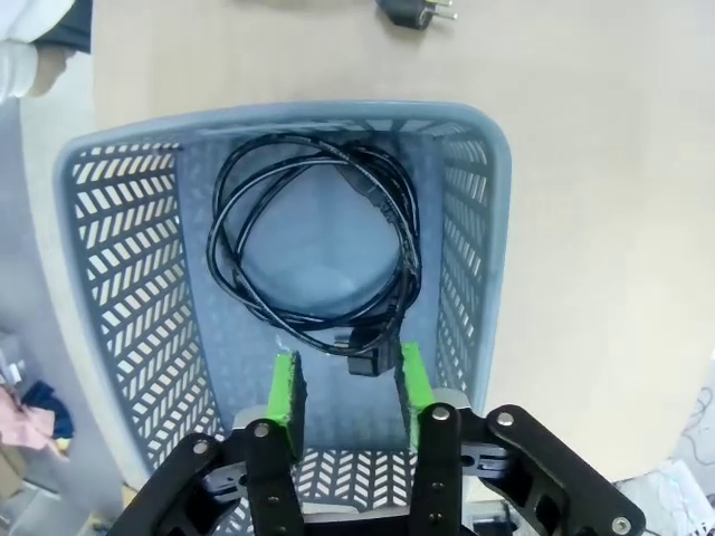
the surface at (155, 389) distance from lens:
26.3 centimeters
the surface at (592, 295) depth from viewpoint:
29.9 centimeters
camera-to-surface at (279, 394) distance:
12.3 centimeters
